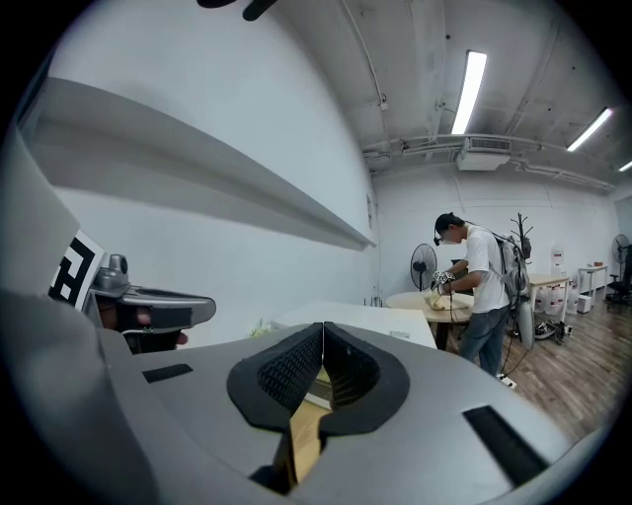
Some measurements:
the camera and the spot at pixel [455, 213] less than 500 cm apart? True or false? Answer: True
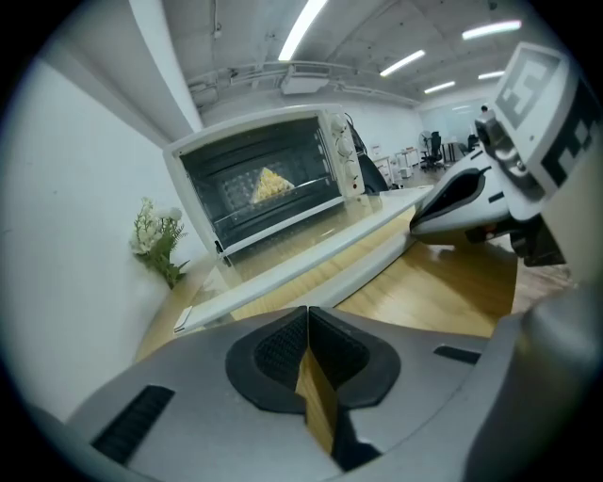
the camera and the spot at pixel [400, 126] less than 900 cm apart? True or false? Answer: True
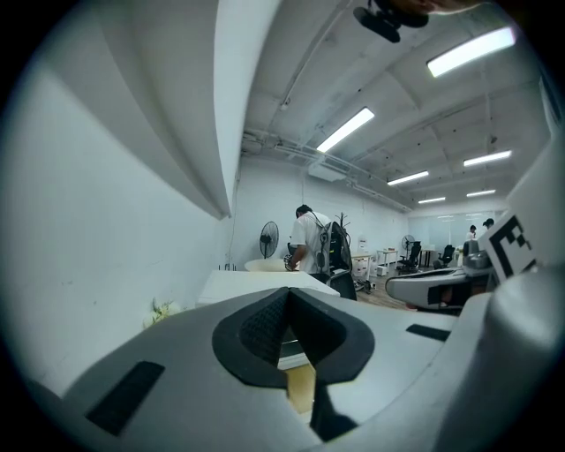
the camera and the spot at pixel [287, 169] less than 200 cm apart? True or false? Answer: False
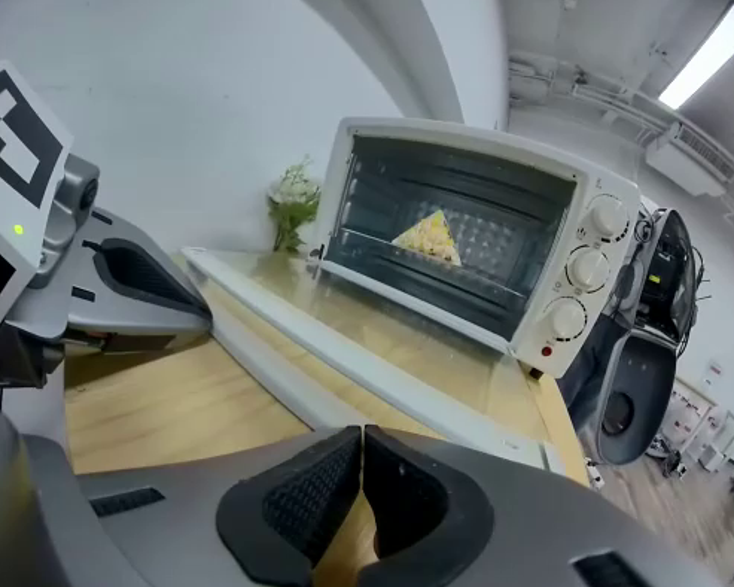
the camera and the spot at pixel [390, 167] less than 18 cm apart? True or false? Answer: False
